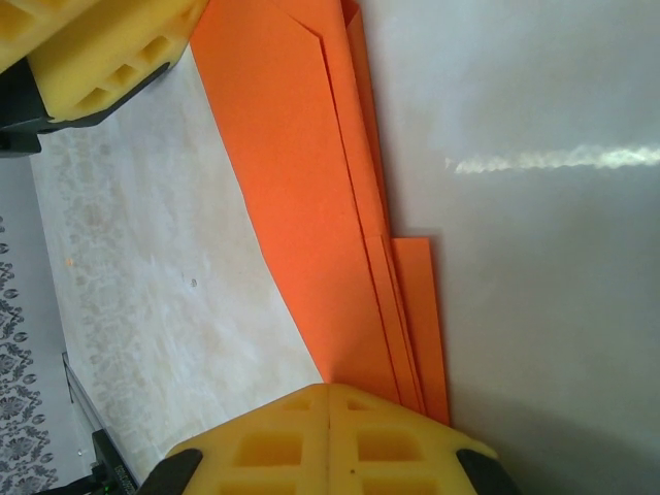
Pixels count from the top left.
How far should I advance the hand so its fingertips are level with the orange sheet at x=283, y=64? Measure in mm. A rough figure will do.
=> 21mm.
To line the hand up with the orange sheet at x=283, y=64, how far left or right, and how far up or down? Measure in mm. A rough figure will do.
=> Move the gripper 10mm to the left and 71mm up.
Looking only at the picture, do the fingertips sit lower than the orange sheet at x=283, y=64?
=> Yes.
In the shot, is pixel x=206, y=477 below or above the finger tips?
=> In the shot, pixel x=206, y=477 is below the finger tips.
